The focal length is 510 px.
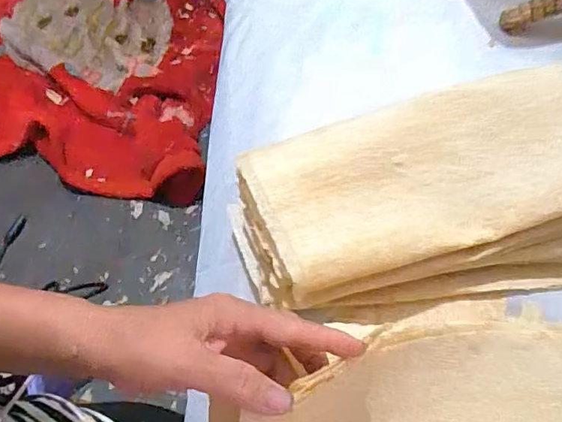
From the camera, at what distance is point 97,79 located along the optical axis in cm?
134.8

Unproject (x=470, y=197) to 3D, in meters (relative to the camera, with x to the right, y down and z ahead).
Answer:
(0.154, -0.011, 0.439)

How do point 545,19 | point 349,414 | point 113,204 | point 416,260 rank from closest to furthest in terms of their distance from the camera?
point 349,414, point 416,260, point 545,19, point 113,204

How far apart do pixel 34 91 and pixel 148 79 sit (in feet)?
1.094

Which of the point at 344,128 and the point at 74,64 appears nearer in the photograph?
the point at 344,128

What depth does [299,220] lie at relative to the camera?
400 millimetres

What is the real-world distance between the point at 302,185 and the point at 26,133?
1096 mm

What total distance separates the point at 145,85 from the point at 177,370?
3.750ft

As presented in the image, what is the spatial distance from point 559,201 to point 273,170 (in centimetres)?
22.7

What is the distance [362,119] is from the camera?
44.0 cm

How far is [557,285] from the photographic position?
462 mm

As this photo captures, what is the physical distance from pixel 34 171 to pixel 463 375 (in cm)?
114.8

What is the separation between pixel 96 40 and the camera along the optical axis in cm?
140.2

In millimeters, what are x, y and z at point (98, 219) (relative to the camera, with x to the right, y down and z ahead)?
(-439, 20, 1178)

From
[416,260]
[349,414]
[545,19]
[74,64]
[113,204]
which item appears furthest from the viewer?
[74,64]

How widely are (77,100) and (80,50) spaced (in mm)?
173

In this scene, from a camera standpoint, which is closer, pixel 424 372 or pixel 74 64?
pixel 424 372

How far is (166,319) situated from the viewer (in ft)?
0.918

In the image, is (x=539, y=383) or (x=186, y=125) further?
(x=186, y=125)

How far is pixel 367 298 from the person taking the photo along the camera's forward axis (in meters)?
0.441

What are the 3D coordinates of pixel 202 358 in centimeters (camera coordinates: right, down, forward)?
(-4.2, 7.7, 26.1)

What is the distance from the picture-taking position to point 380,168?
1.408ft

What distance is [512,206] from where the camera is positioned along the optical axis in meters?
0.433
